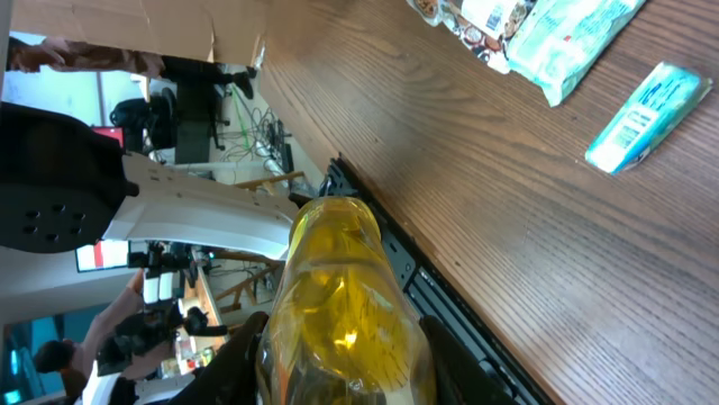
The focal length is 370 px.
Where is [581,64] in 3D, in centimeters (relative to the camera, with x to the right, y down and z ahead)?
(18.1, -10.9, 29.0)

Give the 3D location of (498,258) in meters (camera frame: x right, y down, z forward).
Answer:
(0.155, 0.063, 0.396)

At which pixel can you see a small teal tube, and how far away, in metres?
[649, 116], 0.235 metres

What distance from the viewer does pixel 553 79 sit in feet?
0.999

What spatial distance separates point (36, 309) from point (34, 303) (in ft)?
0.229

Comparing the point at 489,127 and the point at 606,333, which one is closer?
the point at 606,333

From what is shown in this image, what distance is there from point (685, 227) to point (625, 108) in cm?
10.4

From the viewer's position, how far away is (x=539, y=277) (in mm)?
360

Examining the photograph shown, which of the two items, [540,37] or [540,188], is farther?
[540,188]

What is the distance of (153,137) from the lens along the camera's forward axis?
10.596ft

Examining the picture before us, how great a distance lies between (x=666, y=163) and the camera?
0.270 meters

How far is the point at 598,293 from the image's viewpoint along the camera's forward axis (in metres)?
0.317

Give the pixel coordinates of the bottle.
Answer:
(342,304)

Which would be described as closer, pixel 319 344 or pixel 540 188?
pixel 319 344

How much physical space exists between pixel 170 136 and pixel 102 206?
11.372ft

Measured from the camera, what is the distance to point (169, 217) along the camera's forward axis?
317mm

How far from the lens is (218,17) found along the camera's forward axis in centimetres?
78.0

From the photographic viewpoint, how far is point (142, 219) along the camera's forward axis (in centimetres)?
30.0

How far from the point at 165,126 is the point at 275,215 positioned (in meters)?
3.399
